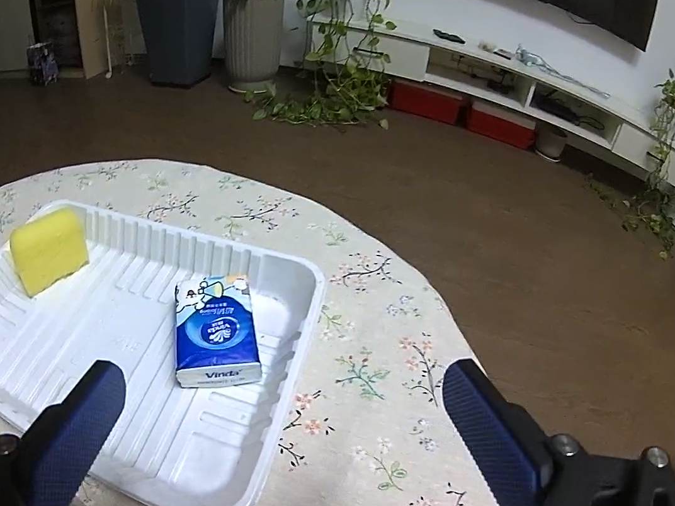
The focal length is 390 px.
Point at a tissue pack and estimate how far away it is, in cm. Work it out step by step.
Pixel: (215, 332)
Endpoints: (176, 333), (254, 330)
Span in the image = sqrt((254 - 176)^2 + (333 - 330)^2) = 78 px
Real span ≈ 5.0 cm
Depth = focal length * real span / span in the image = 390 * 5.0 / 78 = 25.0 cm
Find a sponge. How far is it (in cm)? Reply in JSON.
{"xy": [50, 250], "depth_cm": 26.6}
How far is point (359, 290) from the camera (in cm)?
30.2
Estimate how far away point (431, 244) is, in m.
1.042
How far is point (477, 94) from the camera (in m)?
1.432
